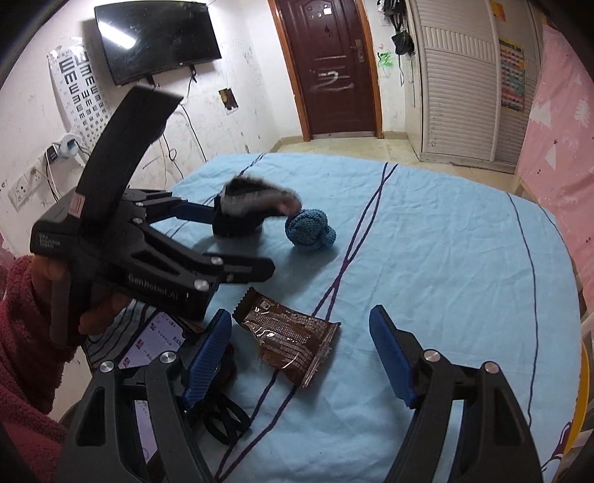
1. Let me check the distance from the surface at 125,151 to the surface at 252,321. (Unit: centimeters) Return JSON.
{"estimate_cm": 11.7}
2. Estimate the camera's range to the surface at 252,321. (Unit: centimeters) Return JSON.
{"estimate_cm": 13.4}
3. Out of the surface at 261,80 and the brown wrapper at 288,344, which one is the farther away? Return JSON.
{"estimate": "surface at 261,80"}
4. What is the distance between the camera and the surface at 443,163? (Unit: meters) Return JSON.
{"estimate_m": 1.606}
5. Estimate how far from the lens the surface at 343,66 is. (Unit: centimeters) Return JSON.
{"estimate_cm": 168.8}
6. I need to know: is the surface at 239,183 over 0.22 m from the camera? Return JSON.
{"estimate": false}
